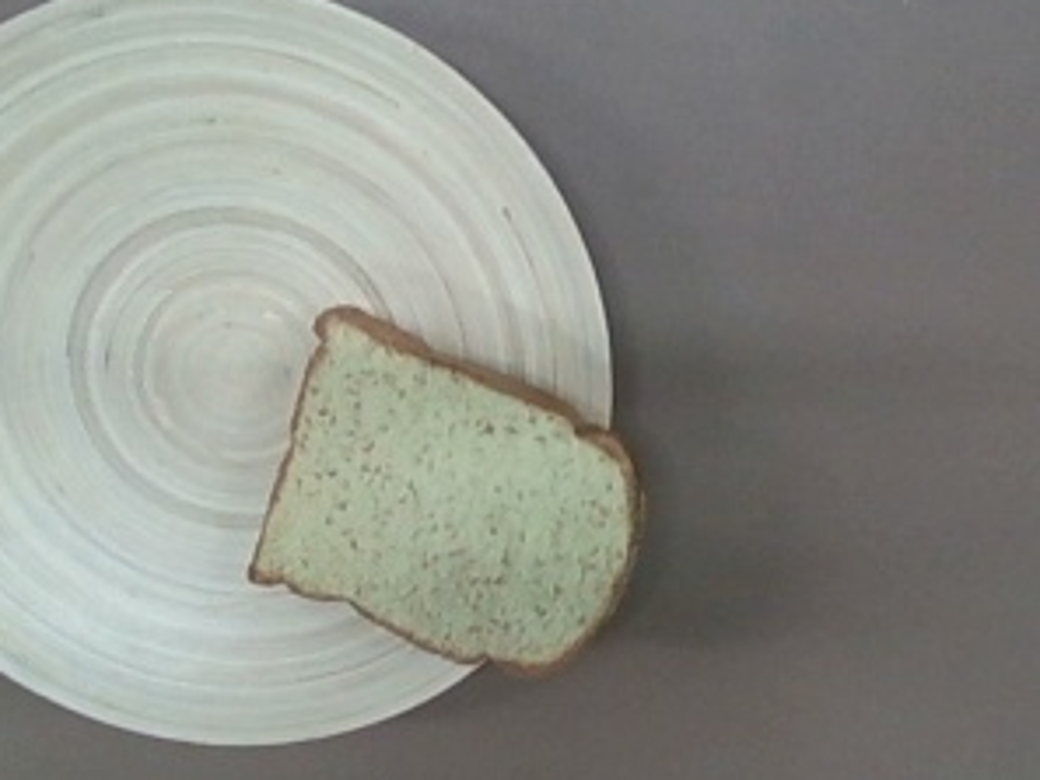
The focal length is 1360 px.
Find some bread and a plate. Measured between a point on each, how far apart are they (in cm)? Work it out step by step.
Bread: pixel (449, 505), depth ≈ 51.4 cm
Plate: pixel (92, 243), depth ≈ 51.9 cm
Difference in the image plane ≈ 17.0 cm
Depth difference = 51.9 - 51.4 = 0.5 cm
Total distance = sqrt(difference in the image plane^2 + depth difference^2) = sqrt(17.0^2 + 0.5^2) = 17.0 cm
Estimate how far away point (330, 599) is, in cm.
53.3
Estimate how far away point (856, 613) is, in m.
0.579
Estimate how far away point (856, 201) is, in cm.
53.2
